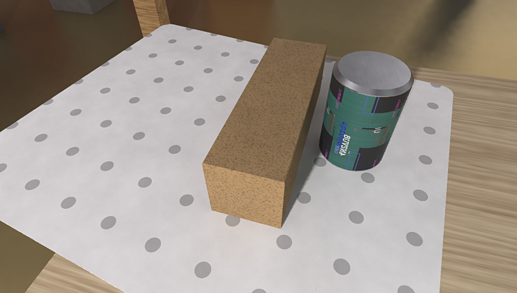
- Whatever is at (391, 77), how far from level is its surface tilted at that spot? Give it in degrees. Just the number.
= 0
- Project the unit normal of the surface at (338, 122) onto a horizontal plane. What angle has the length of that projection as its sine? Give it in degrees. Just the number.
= 90
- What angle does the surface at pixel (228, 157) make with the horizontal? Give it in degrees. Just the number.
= 0
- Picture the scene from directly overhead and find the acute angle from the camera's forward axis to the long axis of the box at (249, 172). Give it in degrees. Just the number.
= 17
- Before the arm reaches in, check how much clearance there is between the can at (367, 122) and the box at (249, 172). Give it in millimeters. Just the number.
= 16
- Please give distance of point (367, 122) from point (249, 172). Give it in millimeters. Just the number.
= 123
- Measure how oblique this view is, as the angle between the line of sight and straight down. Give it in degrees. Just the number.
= 44
